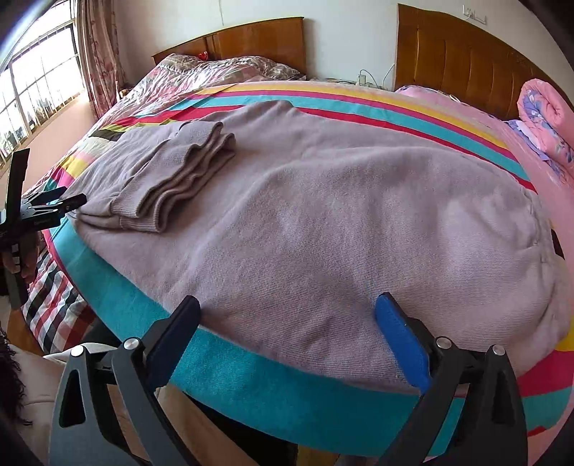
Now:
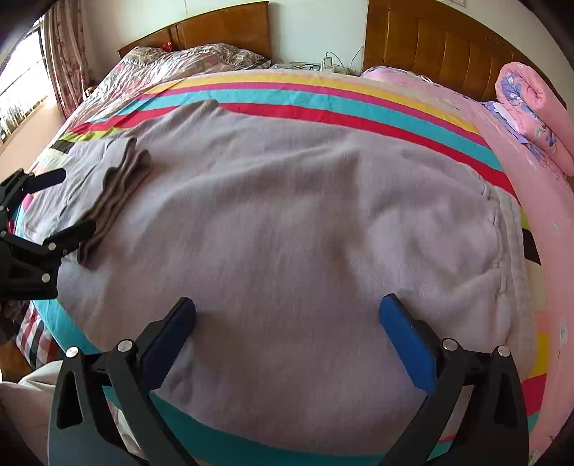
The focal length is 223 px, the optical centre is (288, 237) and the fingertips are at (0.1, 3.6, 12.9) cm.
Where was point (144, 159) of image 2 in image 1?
[229, 142]
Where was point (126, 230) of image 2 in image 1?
[219, 200]
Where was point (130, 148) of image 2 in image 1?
[216, 129]
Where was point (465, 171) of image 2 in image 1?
[506, 174]
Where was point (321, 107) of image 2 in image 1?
[381, 118]
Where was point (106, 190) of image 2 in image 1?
[188, 165]
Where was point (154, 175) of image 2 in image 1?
[242, 157]
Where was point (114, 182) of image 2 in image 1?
[197, 158]
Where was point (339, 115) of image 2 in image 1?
[399, 126]
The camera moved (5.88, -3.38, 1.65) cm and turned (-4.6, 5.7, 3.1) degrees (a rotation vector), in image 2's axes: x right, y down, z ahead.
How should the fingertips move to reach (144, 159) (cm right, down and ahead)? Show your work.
In image 1: (229, 142)
Lens distortion: too large to triangulate
Estimated depth: about 18.2 cm
Right of the camera: about -14.9 cm
Down from the camera: about -8.0 cm
Offset = (right, down, depth) - fingertips = (-14.9, -8.0, 18.2) - (0.1, 3.6, 12.9) = (-15.0, -11.6, 5.3) cm
Between the fingers? no
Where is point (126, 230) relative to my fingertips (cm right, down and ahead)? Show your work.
In image 1: (219, 200)
Lens distortion: too large to triangulate
Estimated depth: about 14.7 cm
Right of the camera: about -13.4 cm
Down from the camera: about -0.6 cm
Offset = (right, down, depth) - fingertips = (-13.4, -0.6, 14.7) - (0.1, 3.6, 12.9) = (-13.5, -4.2, 1.8) cm
Between the fingers? no
